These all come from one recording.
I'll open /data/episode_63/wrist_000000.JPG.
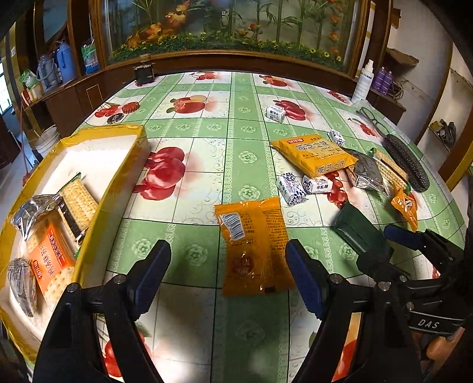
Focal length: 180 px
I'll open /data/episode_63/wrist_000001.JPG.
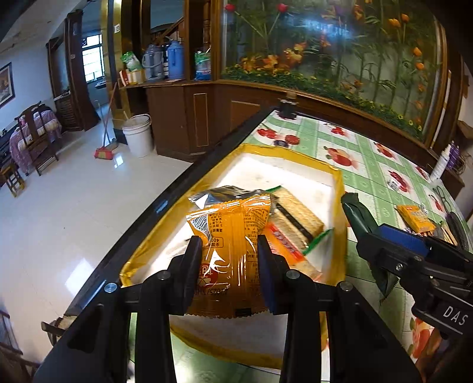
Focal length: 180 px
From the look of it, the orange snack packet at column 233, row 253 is 0.101m from the camera.
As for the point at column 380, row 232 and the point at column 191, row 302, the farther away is the point at column 380, row 232.
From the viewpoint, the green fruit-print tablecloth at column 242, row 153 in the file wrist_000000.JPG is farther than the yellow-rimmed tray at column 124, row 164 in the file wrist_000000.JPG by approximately 0.076m.
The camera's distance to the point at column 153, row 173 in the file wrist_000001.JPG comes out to 1.525m.
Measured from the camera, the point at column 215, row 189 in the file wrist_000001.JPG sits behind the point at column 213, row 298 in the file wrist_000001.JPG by 0.145m.
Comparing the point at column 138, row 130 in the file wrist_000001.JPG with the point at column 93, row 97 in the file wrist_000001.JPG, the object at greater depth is the point at column 93, row 97 in the file wrist_000001.JPG.
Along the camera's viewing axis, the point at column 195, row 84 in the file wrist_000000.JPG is 0.397m out.
